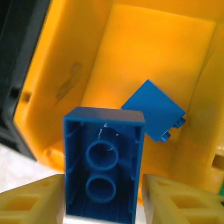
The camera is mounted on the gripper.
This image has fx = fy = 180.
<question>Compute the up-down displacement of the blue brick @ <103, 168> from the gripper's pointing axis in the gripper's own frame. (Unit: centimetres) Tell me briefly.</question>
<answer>About 1.8 centimetres up.</answer>
